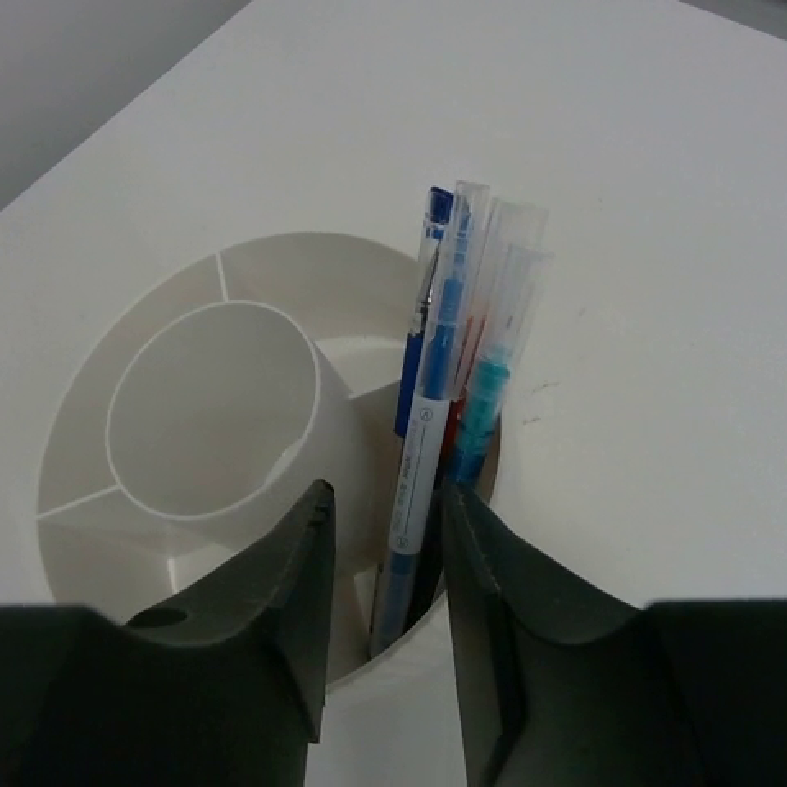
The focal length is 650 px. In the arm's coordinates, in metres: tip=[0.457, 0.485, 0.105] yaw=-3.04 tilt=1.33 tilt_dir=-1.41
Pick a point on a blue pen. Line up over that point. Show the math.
Blue pen: pixel (440, 200)
Going straight down, the gripper lands at: (426, 544)
Gap right in the picture ~ 0.020 m
Gap up in the picture ~ 0.066 m
Picture right, in the arm's axes = (cos(yaw), sin(yaw)) = (cos(-3.04), sin(-3.04)) = (-0.995, -0.101)
Picture up, in the arm's axes = (-sin(yaw), cos(yaw)) = (0.101, -0.995)
Move = gap right * picture right + gap up * picture up = 0.020 * (-0.995, -0.101) + 0.066 * (0.101, -0.995) = (-0.013, -0.068) m
Goal = tip + move = (0.457, 0.485) + (-0.013, -0.068) = (0.444, 0.417) m
Length of the move = sqrt((-0.013)**2 + (-0.068)**2) = 0.069 m
Lined up to begin with (within 0.02 m)? 0.069 >= 0.02, so no
